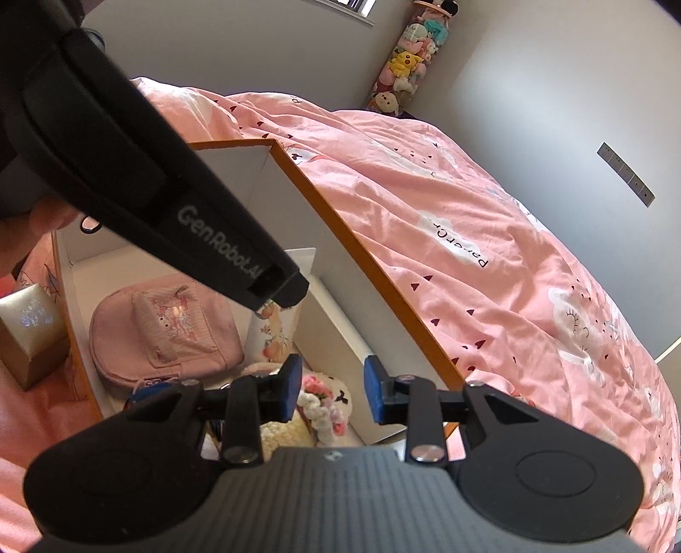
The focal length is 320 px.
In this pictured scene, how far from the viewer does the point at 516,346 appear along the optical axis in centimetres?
41.4

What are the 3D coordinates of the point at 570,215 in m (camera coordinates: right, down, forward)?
(1.373, -0.418, 1.456)

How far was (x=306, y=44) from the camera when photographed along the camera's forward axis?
1.351 meters

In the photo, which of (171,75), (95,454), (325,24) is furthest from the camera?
(325,24)

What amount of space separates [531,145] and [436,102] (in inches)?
27.83

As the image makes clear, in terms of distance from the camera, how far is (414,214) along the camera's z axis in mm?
540

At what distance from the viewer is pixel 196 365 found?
216 mm

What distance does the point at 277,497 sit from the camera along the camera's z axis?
0.146 feet

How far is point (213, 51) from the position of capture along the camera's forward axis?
1.087 meters

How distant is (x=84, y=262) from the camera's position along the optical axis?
0.783 ft

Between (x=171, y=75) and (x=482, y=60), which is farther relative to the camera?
(x=482, y=60)

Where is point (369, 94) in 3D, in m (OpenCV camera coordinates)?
(0.236, -1.345, 1.936)

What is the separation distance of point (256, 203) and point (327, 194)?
13.1cm

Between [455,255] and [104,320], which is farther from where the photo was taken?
[455,255]

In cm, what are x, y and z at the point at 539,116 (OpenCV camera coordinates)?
(120.1, -100.2, 139.7)

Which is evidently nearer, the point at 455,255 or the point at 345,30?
the point at 455,255

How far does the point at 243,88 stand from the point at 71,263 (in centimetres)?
153.5

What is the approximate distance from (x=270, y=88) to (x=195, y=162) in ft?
5.902

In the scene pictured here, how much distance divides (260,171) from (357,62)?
187.2cm

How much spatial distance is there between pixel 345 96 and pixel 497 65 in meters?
1.030

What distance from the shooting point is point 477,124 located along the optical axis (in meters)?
1.682

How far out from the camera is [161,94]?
1.098 ft

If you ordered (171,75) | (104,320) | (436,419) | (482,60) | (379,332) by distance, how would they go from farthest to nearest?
(482,60) → (171,75) → (379,332) → (104,320) → (436,419)
